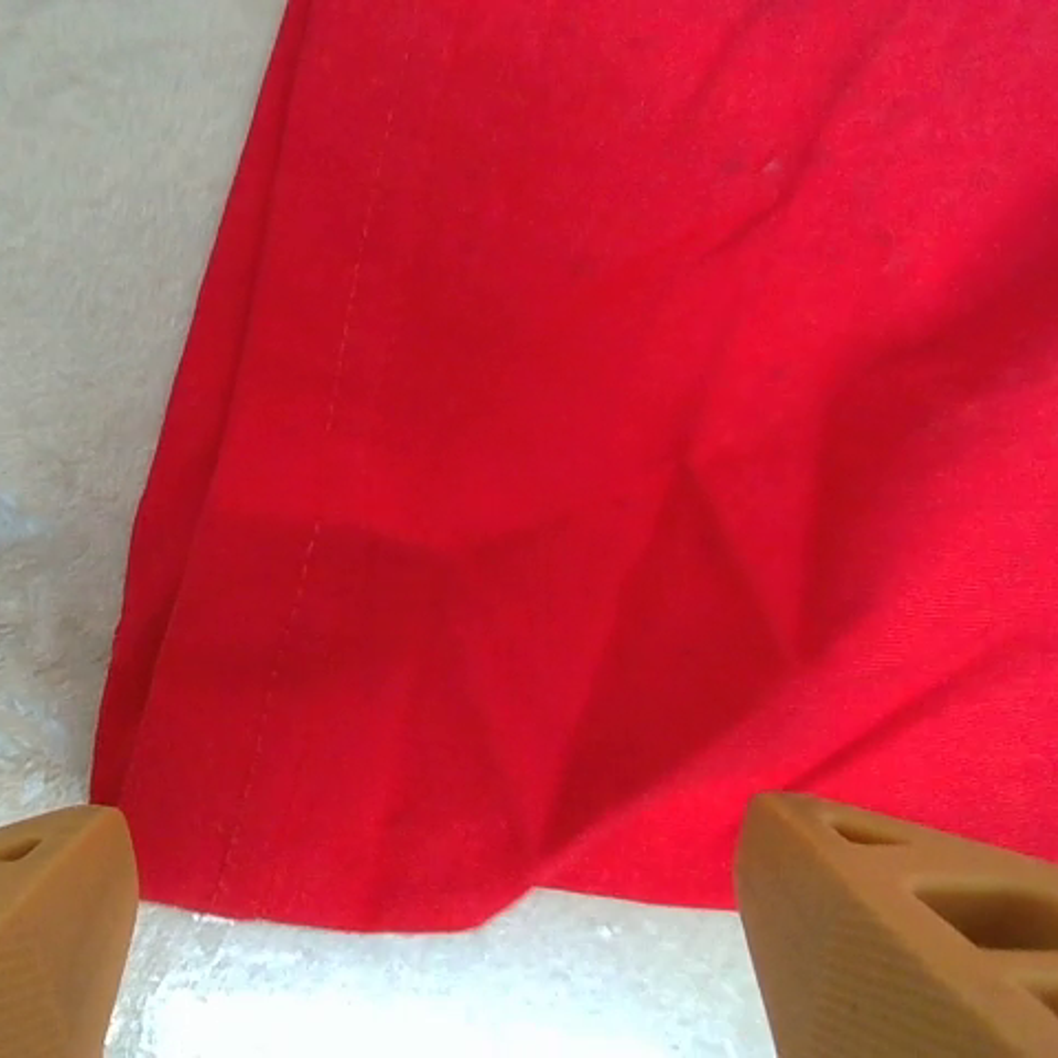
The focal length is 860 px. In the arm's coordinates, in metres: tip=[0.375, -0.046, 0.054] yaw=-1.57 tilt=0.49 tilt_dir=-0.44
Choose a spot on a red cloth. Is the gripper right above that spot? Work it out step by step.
Red cloth: pixel (646, 446)
Where the gripper would land: (378, 753)
Offset right in the image ≈ 0.040 m
Offset up in the image ≈ 0.046 m
Image right, in the arm's axes = (cos(yaw), sin(yaw)) = (cos(-1.57), sin(-1.57)) = (0.001, -1.000)
Image up, in the arm's axes = (-sin(yaw), cos(yaw)) = (1.000, 0.001)
Move = offset right × image right + offset up × image up = 0.040 × (0.001, -1.000) + 0.046 × (1.000, 0.001) = (0.046, -0.040) m
Goal = tip + move = (0.375, -0.046) + (0.046, -0.040) = (0.421, -0.086) m
Length of the move = √(0.046² + (-0.040)²) = 0.061 m
Lined up (within 0.02 m)? 0.061 ≥ 0.02, so no
